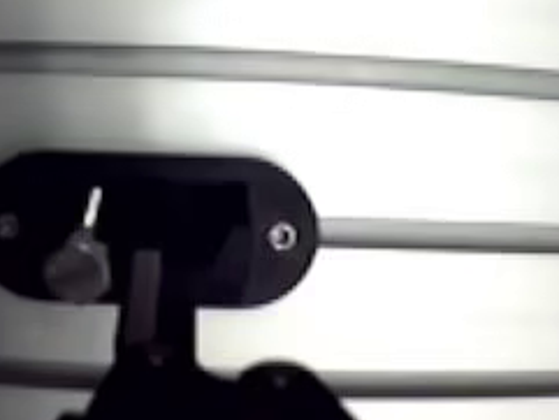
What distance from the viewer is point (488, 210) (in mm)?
279

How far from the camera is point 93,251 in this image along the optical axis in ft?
0.72

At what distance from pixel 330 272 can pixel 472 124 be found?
6.4 cm

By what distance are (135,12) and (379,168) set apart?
88 millimetres

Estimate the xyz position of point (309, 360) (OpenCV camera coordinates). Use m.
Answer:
(0.010, 0.048, 0.281)

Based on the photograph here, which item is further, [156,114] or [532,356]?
[532,356]

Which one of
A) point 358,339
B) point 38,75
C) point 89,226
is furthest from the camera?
point 358,339

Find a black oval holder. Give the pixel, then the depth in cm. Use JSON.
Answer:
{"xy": [226, 233], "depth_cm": 25.4}

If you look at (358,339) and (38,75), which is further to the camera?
(358,339)

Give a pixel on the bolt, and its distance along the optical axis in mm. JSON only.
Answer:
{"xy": [73, 263], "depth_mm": 218}

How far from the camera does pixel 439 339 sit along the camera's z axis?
0.28m

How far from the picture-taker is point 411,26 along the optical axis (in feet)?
0.88

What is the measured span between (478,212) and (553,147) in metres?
0.03

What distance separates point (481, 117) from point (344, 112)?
44mm

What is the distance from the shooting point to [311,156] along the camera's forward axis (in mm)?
271

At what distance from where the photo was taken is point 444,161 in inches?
10.85

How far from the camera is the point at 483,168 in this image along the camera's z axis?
0.910 ft

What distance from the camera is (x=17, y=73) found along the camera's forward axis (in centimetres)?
25.9

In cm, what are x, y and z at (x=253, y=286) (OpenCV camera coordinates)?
(-0.8, 2.3, 26.4)
